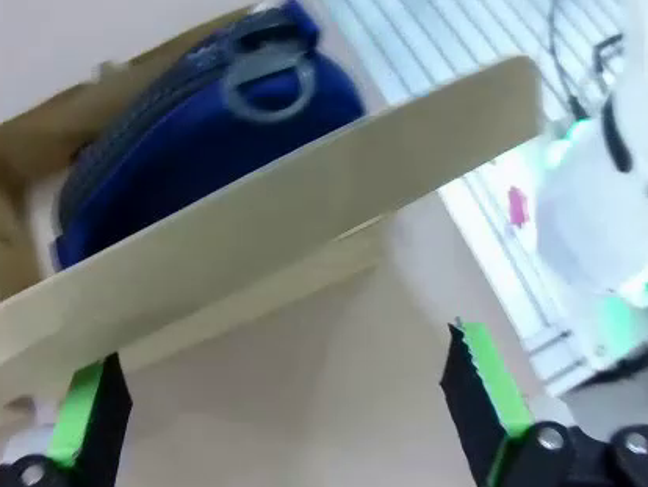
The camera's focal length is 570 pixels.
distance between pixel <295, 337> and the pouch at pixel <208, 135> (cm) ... 15.7
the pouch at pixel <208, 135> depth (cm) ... 26.0
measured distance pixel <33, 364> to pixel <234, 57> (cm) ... 17.2
